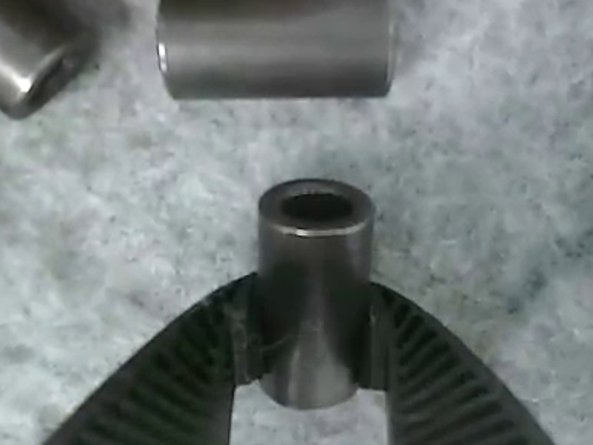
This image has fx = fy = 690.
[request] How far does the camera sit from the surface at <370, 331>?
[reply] The surface at <370, 331> sits about 0.114 m away.
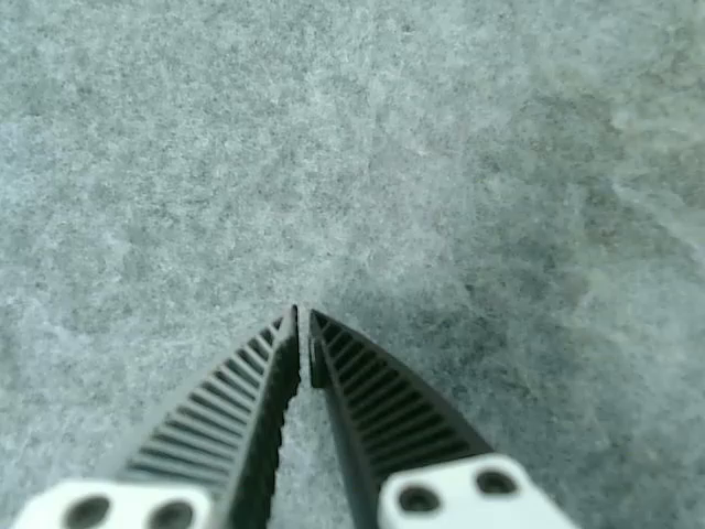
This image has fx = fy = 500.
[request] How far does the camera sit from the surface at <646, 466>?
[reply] The surface at <646, 466> sits about 0.144 m away.
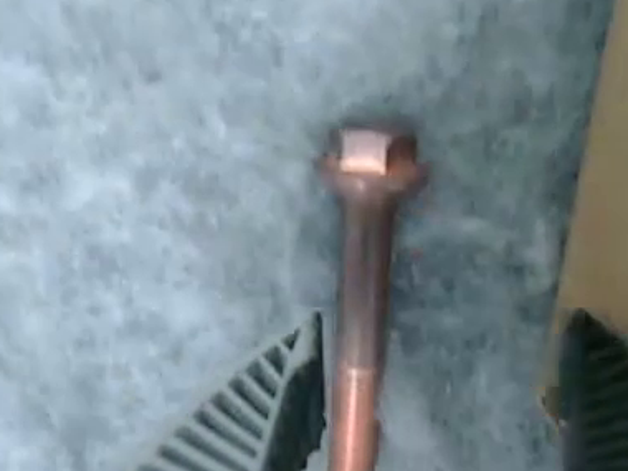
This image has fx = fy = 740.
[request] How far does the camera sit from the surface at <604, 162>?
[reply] The surface at <604, 162> sits about 0.130 m away.
